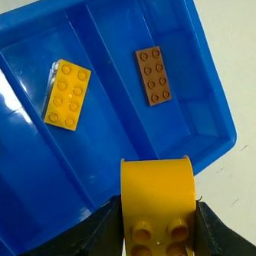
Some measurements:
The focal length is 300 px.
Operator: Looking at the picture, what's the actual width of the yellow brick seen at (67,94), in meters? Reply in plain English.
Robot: 0.031 m wide.
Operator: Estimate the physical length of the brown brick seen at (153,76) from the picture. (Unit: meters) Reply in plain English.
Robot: It's 0.063 m long.
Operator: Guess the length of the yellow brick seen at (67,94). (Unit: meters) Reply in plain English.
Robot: around 0.061 m
